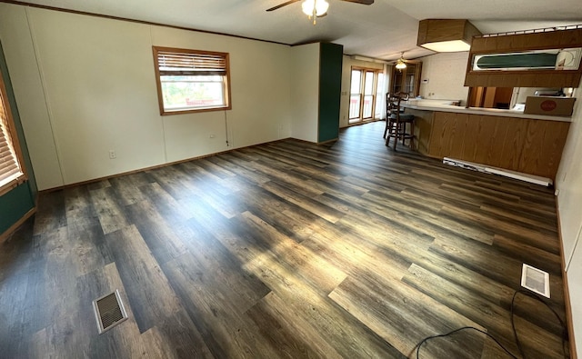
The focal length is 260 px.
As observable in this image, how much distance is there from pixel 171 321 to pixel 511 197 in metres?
4.01

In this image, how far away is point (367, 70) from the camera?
29.3 feet

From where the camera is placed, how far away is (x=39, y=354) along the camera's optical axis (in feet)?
4.61

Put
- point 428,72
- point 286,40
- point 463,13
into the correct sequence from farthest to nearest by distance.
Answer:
1. point 428,72
2. point 286,40
3. point 463,13

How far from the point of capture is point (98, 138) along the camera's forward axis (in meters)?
3.86

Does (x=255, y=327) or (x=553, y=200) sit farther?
(x=553, y=200)

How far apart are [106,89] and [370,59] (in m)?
7.53

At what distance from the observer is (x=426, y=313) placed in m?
1.64

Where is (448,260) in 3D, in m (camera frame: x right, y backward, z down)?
(1.30, -2.13, 0.67)

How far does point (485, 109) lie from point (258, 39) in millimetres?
4487

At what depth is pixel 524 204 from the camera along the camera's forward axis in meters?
3.12

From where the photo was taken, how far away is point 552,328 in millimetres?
1551

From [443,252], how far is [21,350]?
9.61 feet

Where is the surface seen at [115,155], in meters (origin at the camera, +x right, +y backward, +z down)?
(-2.77, -4.07, -0.37)

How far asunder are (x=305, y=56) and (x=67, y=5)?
4.25m

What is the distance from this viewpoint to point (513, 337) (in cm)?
149

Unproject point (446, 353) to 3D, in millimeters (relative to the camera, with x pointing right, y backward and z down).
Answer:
(841, -1398, 937)

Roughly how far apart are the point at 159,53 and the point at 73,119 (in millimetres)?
1639

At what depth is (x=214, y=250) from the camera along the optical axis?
228 centimetres

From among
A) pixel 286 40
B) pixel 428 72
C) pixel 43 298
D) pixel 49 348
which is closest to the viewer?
pixel 49 348

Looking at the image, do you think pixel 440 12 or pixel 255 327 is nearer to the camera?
pixel 255 327

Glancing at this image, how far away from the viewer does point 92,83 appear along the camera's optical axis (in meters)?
3.66

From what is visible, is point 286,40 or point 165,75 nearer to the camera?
point 165,75
